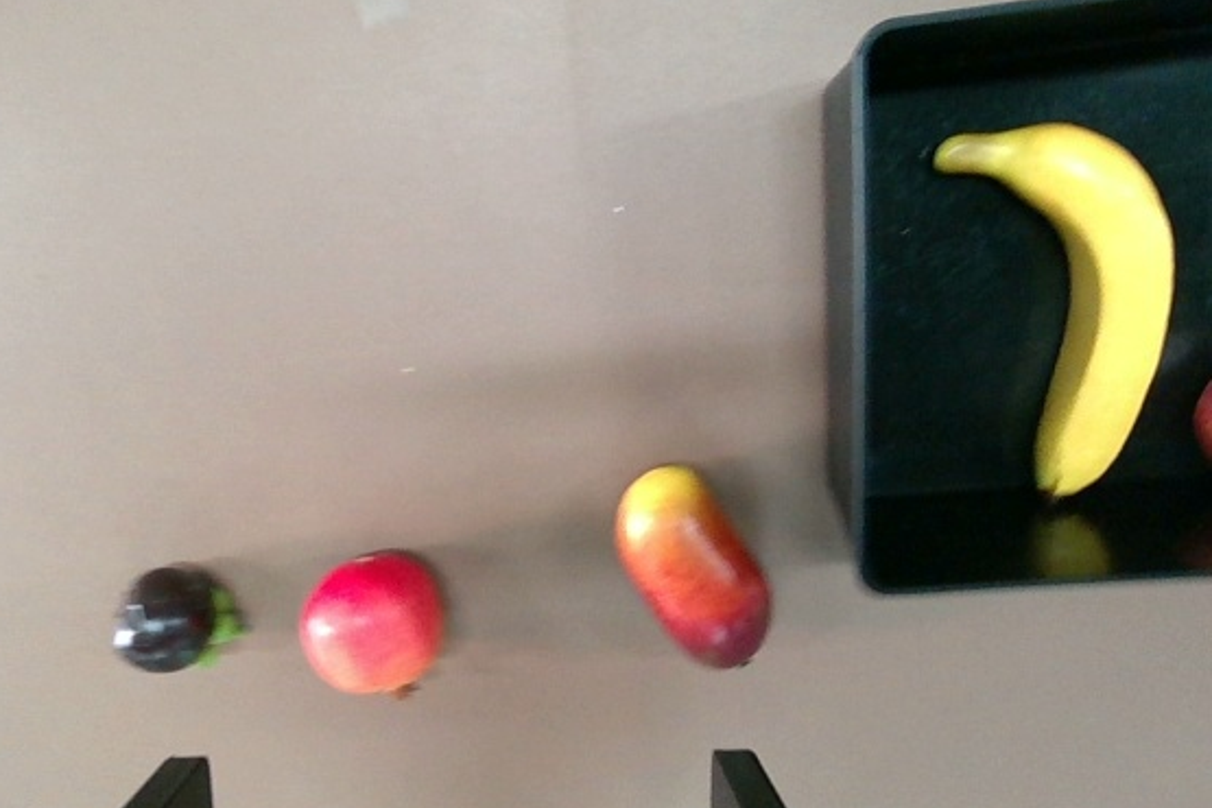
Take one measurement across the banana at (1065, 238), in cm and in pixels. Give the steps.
Actual size ≈ 16.3 cm
Edge pixels: (1030, 128), (1129, 433)
Size in pixels = √((1129 − 1030)² + (433 − 128)²) = 321 px
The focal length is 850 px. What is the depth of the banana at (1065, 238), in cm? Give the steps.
Distance = focal length × actual size ÷ size in pixels = 850 × 16.3 ÷ 321 = 43.2 cm
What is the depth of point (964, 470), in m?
0.46
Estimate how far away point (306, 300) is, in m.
0.47
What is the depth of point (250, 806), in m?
0.60
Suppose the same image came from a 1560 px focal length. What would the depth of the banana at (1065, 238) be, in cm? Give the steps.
Distance = focal length × actual size ÷ size in pixels = 1560 × 16.3 ÷ 321 = 79.2 cm
